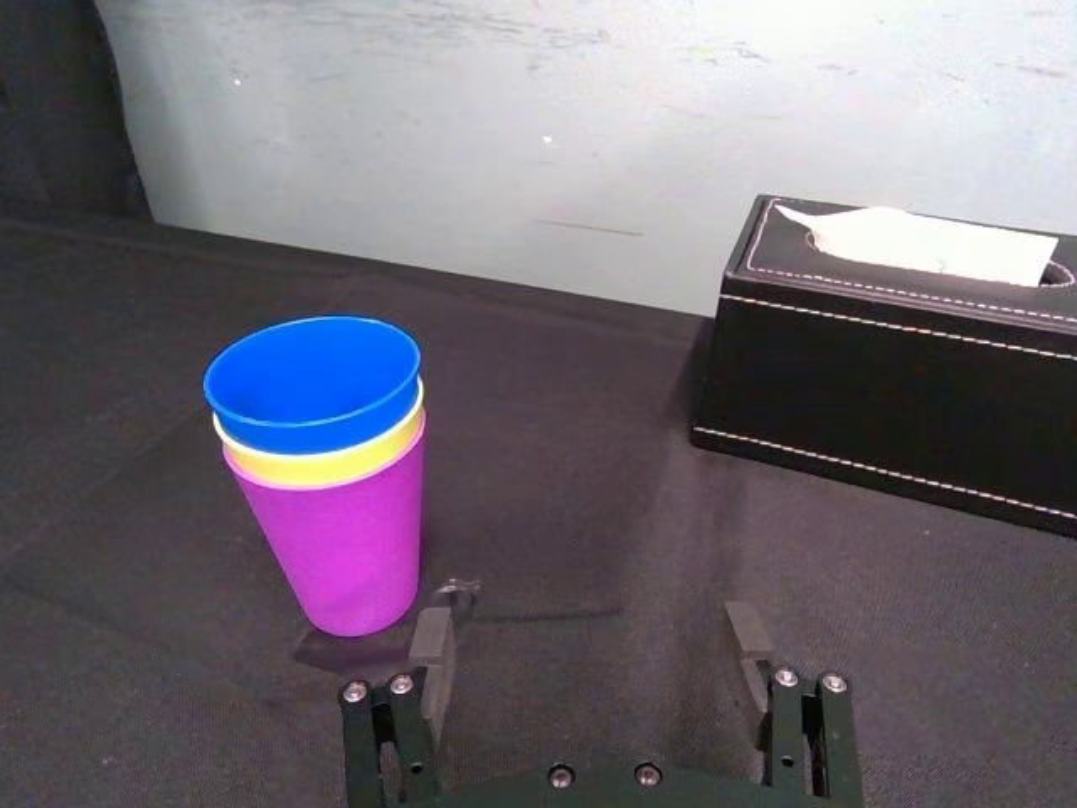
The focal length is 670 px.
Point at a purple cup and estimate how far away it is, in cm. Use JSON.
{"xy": [342, 539], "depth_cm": 20.6}
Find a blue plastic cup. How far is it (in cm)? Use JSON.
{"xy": [320, 382], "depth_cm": 22.8}
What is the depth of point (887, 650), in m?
0.245
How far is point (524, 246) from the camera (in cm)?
77.2
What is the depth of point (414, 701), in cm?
14.5
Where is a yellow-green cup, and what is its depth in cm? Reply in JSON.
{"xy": [320, 470], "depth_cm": 18.6}
